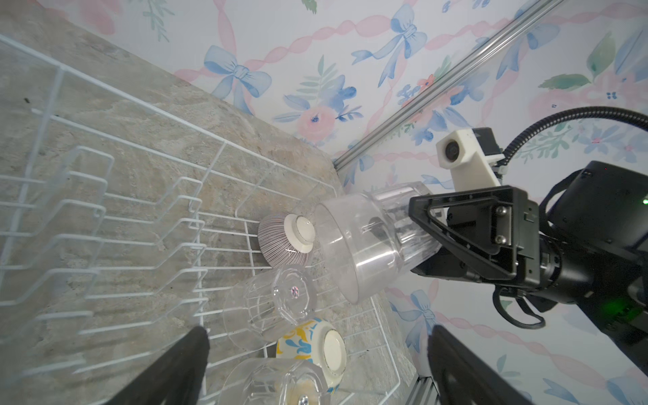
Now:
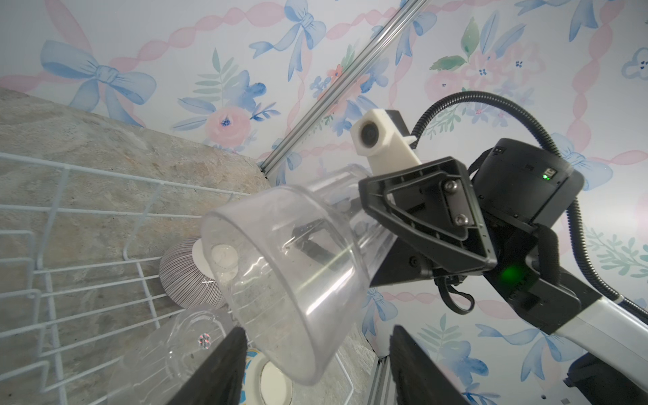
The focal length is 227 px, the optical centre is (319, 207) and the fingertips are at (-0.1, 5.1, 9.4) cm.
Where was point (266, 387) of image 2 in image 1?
[327, 350]
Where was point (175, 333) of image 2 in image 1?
[279, 278]
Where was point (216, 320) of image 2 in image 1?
[303, 279]
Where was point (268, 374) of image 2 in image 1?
[329, 340]
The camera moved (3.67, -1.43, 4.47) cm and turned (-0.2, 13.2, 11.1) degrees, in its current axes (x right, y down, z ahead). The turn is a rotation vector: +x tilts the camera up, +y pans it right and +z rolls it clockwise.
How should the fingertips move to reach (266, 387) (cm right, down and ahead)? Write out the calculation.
Match in image 1: (327, 350)
Lens distortion: small
Without the rotation = (327, 350) rotated by (0.2, -13.2, -11.1) degrees = (302, 350)
Parallax in y = 350 - 387 = -37 px
Pixels from centre = 350 - 207 = 143 px
Depth = (focal length × move down - pixels from centre × move ahead) / parallax = (227 × (-1.43) - 143 × 4.47) / (-37) = (-324.61 - 639.21) / (-37) = -963.82 / (-37) = 26.0 cm
Right of the camera ≈ -6.0 cm
Down from the camera ≈ 19.2 cm
From the fingertips = (right, down, depth) - fingertips = (-6.0, 19.2, 26.0) - (-0.1, 5.1, 9.4) = (-5.9, 14.1, 16.6) cm
Is that point where the fingertips would close? no
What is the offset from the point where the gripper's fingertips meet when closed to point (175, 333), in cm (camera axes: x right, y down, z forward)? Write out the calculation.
Match in image 1: (279, 278)
Lens distortion: small
Without the rotation = (279, 278) rotated by (0.2, -13.2, -11.1) degrees = (238, 294)
Parallax in x = 238 - 175 = 63 px
Pixels from centre = 238 - 319 = -81 px
Depth = (focal length × move right - pixels from centre × move ahead) / parallax = (227 × 3.67 - (-81) × 4.47) / 63 = (833.09 - (-362.07)) / 63 = 1195.16 / 63 = 19.0 cm
Right of the camera ≈ -12.1 cm
Down from the camera ≈ 9.8 cm
From the fingertips = (right, down, depth) - fingertips = (-12.1, 9.8, 19.0) - (-0.1, 5.1, 9.4) = (-12.0, 4.7, 9.6) cm
Is that point where the fingertips would close? no
